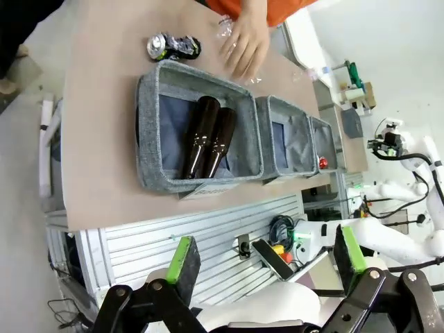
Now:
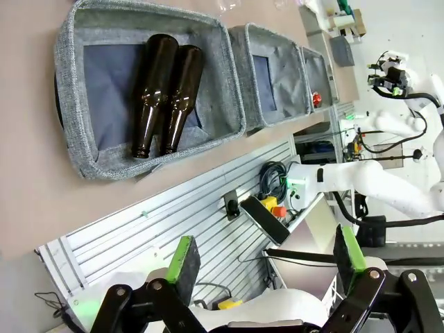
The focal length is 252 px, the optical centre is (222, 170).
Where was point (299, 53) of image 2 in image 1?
[308, 121]
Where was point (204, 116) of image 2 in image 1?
[231, 163]
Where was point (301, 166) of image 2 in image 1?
[307, 223]
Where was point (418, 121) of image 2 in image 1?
[421, 185]
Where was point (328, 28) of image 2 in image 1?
[340, 101]
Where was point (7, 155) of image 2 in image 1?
[92, 154]
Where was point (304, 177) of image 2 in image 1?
[309, 231]
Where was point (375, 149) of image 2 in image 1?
[380, 215]
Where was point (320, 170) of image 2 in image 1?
[324, 225]
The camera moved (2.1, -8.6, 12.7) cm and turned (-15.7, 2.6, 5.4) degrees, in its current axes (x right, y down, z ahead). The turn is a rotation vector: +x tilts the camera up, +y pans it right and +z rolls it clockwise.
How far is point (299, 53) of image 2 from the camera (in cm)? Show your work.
In image 1: (308, 121)
Lens distortion: too large to triangulate
Depth by eye ≈ 64.7 cm
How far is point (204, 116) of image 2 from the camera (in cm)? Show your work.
In image 1: (231, 163)
Lens distortion: small
Corrected for the turn = (231, 163) rotated by (15.7, -2.6, -5.4) degrees = (216, 91)
Shift in y = 91 - 116 = -25 px
Pixels from centre = 91 - 170 = -79 px
Depth = (focal length * move down - pixels from centre * move ahead) / shift = (252 * (-8.6) - (-79) * 12.7) / (-25) = (-2167.2 - (-1003.3)) / (-25) = -1163.9 / (-25) = 46.6 cm
